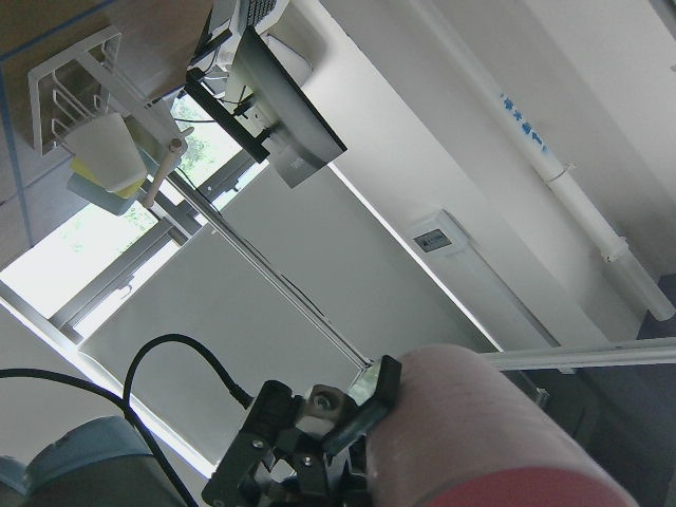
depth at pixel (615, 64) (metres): 2.38
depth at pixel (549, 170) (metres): 2.54
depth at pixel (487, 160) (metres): 2.50
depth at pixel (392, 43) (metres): 2.36
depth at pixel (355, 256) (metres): 2.98
